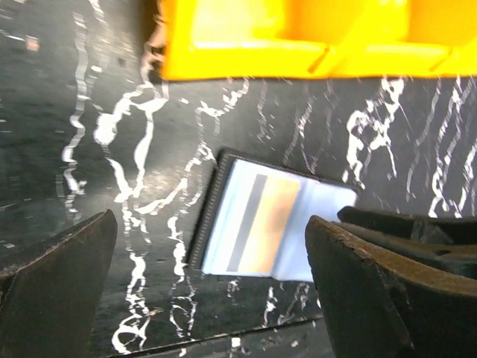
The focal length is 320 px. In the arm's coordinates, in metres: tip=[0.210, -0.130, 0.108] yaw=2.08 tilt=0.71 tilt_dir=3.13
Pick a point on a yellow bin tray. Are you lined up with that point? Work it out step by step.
Yellow bin tray: pixel (347, 25)
Spot straight below the gripper: (157, 173)
Gap right in the picture ≈ 0.108 m
Gap up in the picture ≈ 0.097 m
Picture right, in the arm's axes = (cos(yaw), sin(yaw)) = (cos(2.08), sin(2.08)) = (-0.487, 0.873)
Picture up, in the arm's axes = (-sin(yaw), cos(yaw)) = (-0.873, -0.487)
Move = gap right × picture right + gap up × picture up = 0.108 × (-0.487, 0.873) + 0.097 × (-0.873, -0.487) = (-0.137, 0.047) m
New position = tip + move = (0.210, -0.130) + (-0.137, 0.047) = (0.073, -0.083) m
Length of the move = √((-0.137)² + 0.047²) = 0.145 m
Lined up (within 0.02 m)? 0.145 ≥ 0.02, so no
